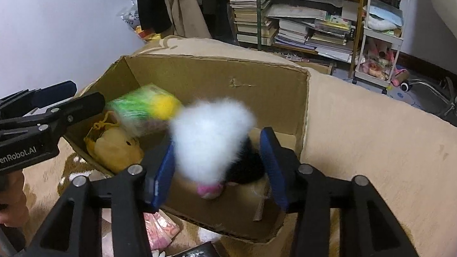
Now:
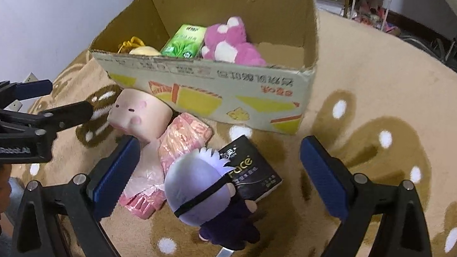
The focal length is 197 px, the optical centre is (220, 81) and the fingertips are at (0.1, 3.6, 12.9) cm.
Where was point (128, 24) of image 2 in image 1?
[105, 91]
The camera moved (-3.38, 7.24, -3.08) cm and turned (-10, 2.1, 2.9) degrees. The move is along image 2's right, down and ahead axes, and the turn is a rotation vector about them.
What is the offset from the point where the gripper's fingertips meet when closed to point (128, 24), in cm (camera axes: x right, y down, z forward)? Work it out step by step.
In image 1: (105, 91)
Lens distortion: too large to triangulate
Estimated depth ≈ 25.4 cm
Right of the camera ≈ -13.3 cm
Down from the camera ≈ -8.2 cm
From the fingertips = (right, down, depth) - fingertips = (-13.3, -8.2, 25.4) - (0.1, 3.6, 12.9) = (-13.4, -11.8, 12.5) cm
Is that point where the fingertips would close? no
